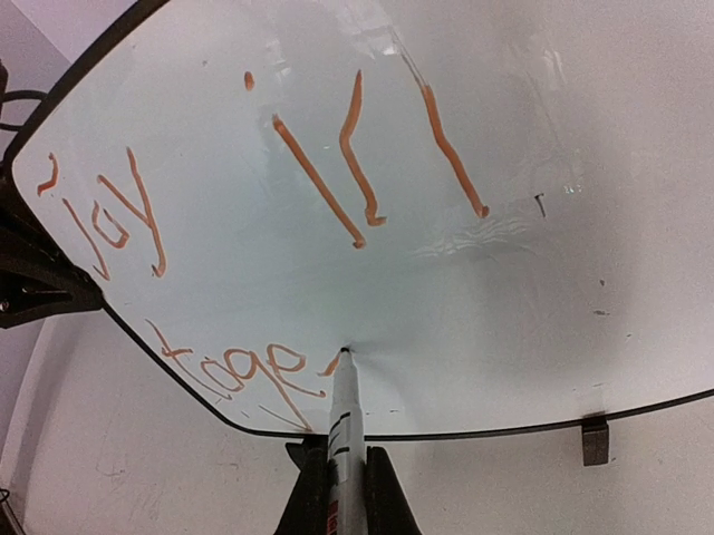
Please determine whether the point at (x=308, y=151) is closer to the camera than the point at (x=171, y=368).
yes
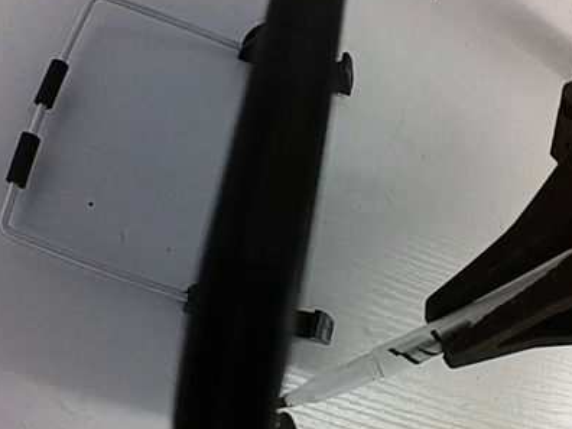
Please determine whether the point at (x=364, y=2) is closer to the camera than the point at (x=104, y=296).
no
